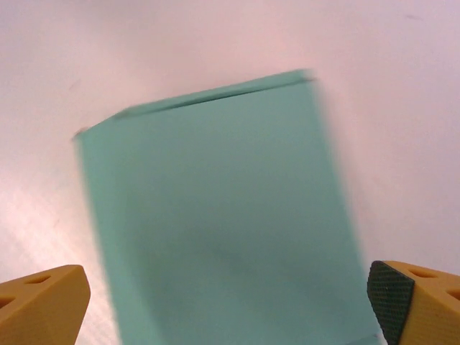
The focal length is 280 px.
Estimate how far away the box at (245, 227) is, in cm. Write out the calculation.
Actual size ≈ 15.7 cm
Edges: (104, 260), (345, 205)
Apparent size = √((345 - 104)² + (260 - 205)²) = 247 px
Depth = focal length × actual size / apparent size = 280 × 15.7 / 247 = 17.8 cm
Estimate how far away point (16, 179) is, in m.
0.167
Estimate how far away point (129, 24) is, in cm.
18.2
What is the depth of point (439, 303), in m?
0.064
